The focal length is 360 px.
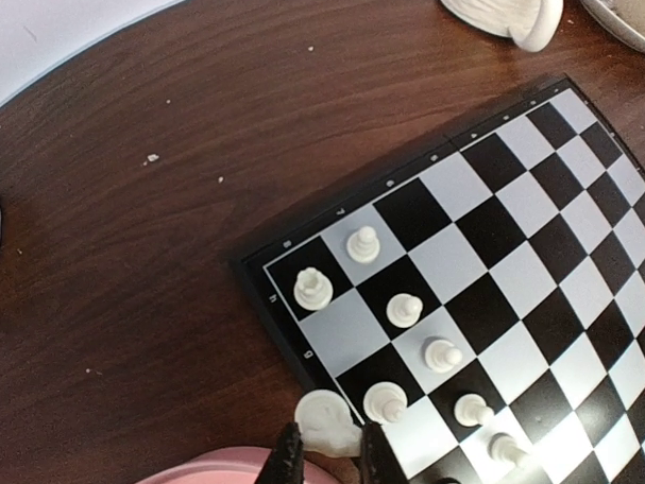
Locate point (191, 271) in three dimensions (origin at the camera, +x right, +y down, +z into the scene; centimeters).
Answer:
(-7.4, 1.6, 19.3)

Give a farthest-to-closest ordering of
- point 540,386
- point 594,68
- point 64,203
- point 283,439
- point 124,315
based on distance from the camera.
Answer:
point 594,68 → point 64,203 → point 124,315 → point 540,386 → point 283,439

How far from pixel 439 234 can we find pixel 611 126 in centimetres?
18.2

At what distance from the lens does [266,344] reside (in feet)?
0.59

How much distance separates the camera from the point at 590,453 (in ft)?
0.45

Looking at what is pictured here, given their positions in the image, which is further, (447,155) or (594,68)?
(594,68)

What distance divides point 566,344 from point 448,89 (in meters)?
0.18

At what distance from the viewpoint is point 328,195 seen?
204mm

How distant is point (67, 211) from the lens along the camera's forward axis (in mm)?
209

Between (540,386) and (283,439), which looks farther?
(540,386)

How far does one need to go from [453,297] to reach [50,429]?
0.26m

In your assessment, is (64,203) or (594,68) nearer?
(64,203)

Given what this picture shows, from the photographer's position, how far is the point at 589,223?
17.8 centimetres

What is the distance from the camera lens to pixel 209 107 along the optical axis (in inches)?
8.97

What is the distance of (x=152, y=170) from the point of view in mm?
214

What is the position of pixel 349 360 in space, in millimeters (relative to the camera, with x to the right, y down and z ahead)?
(12, 55, 160)

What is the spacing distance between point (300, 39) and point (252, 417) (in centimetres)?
26.0

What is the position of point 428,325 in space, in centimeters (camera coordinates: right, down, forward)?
(5.1, 4.0, 16.4)

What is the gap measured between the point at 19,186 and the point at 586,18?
576 mm

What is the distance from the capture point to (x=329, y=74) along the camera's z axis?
23.3 cm

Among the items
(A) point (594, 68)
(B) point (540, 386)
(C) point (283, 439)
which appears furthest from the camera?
(A) point (594, 68)

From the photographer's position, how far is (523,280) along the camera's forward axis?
169mm

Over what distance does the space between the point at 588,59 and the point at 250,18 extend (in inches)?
12.31
